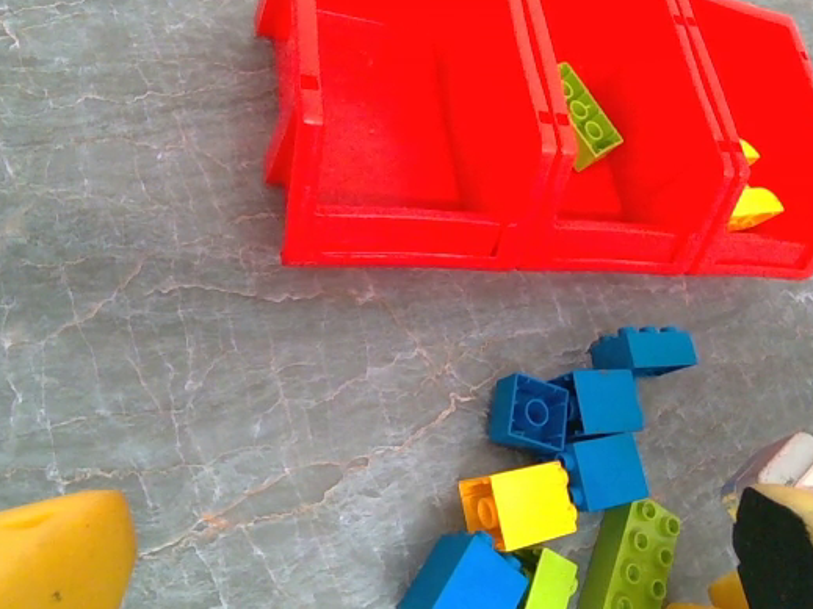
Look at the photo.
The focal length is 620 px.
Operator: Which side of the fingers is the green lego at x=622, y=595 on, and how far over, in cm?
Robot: 9.0 centimetres to the right
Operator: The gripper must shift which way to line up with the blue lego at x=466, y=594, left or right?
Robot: Right
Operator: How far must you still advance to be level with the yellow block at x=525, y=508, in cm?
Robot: 13.2 centimetres
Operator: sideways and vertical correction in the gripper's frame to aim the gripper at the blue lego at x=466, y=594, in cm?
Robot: 1.5 centimetres to the right and 14.3 centimetres down
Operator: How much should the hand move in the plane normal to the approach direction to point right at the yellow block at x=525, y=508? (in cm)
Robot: 4.2 centimetres to the right and 13.0 centimetres down
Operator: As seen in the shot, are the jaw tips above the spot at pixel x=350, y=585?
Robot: Yes
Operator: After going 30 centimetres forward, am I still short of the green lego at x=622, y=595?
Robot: No
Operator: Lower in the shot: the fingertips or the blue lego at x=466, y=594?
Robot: The blue lego at x=466, y=594
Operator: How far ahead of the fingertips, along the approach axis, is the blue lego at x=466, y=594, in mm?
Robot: 98 millimetres
